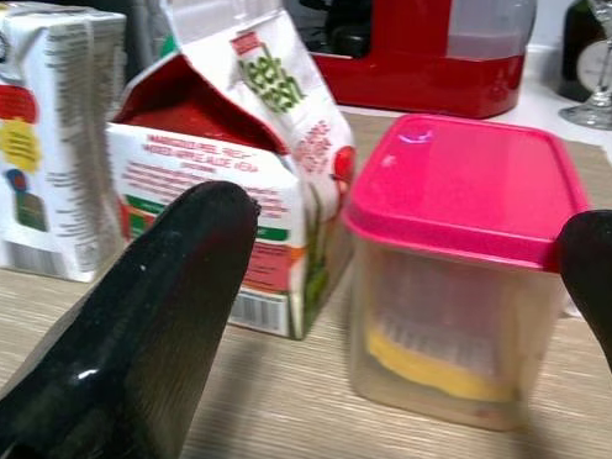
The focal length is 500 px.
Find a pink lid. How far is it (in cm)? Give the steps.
Pixel: (465, 184)
Endpoints: (363, 170), (587, 208)
Apparent size = √((587 - 363)² + (208 - 170)²) = 227 px
True size ≈ 5.9 cm
Depth = focal length · true size / apparent size = 500 · 5.9 / 227 = 13.0 cm
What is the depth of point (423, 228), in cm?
11.5
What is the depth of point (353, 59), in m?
0.419
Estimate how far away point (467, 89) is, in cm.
40.9
